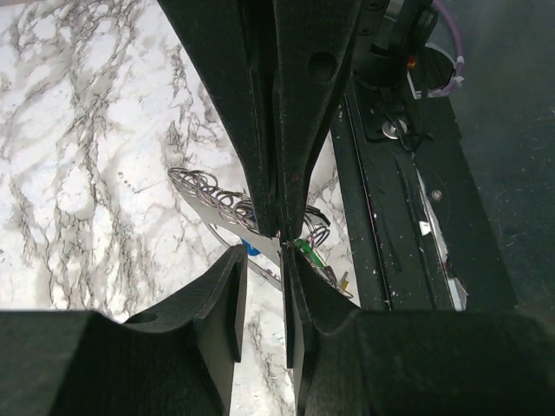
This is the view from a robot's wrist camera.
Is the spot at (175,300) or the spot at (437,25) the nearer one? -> The spot at (175,300)
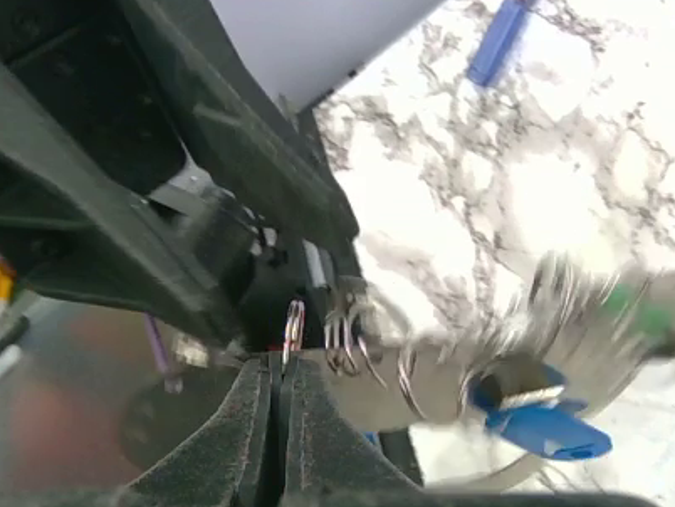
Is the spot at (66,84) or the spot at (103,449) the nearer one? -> The spot at (66,84)
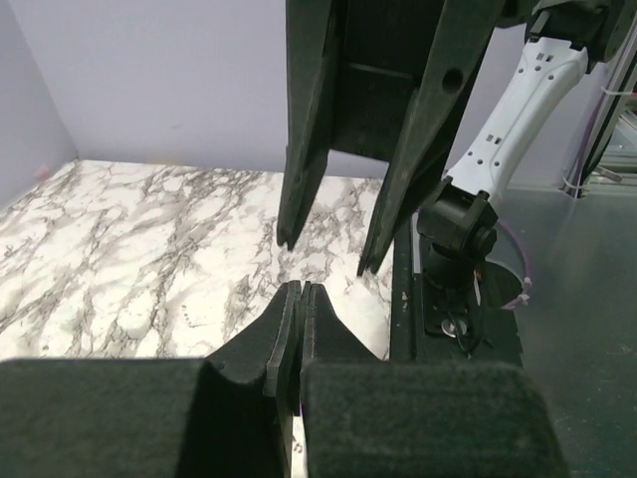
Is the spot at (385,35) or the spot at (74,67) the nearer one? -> The spot at (385,35)
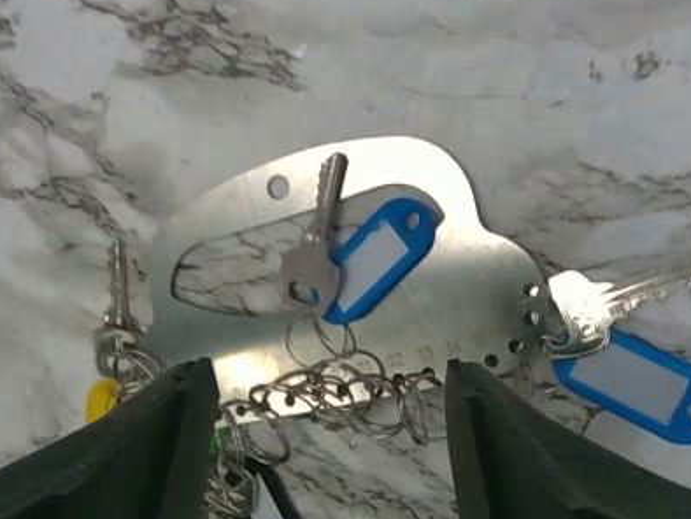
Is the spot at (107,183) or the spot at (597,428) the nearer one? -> The spot at (597,428)
